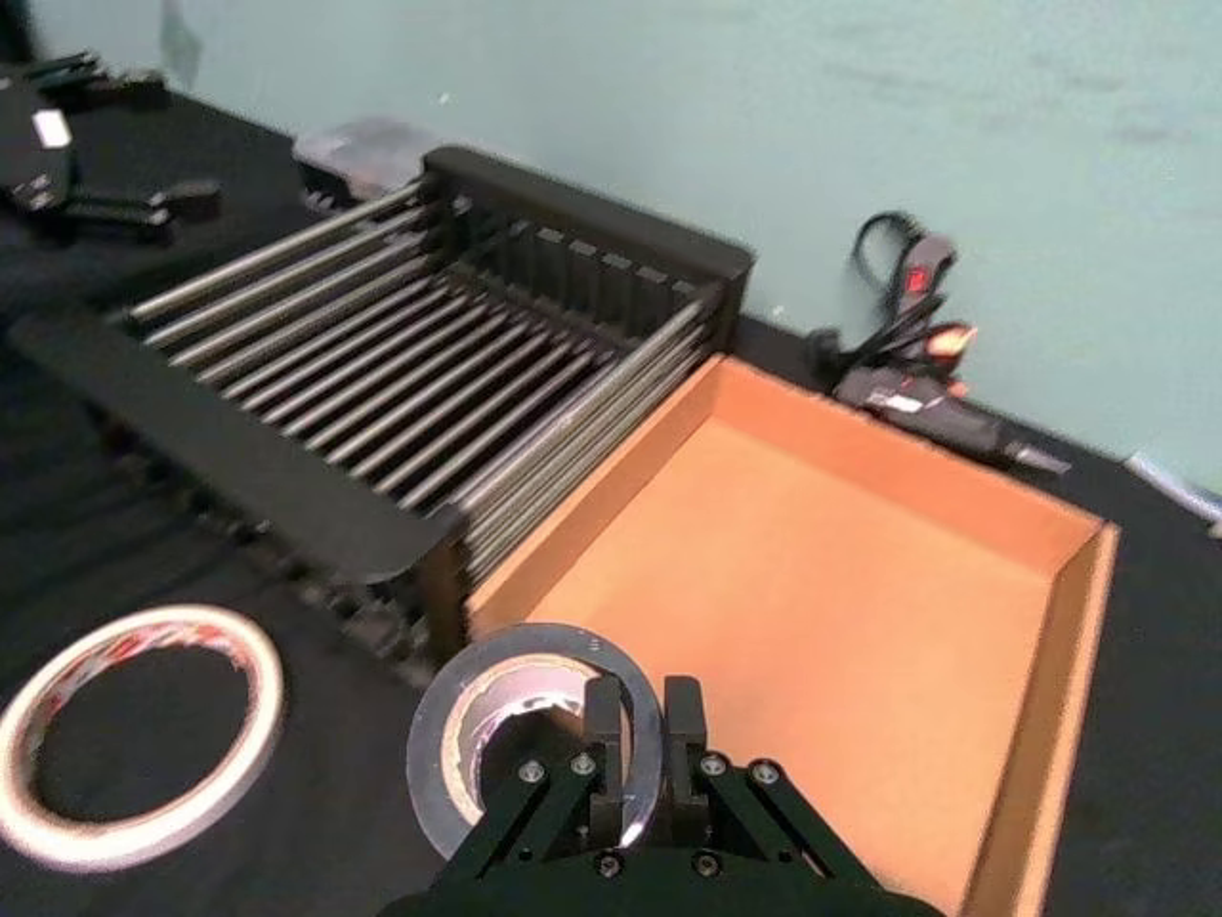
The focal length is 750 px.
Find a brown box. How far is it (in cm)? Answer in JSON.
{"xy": [881, 606], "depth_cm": 33.6}
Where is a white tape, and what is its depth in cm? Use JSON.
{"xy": [65, 845], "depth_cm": 23.2}
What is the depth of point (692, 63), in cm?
43.8
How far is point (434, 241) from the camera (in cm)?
47.3
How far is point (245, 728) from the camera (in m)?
0.263
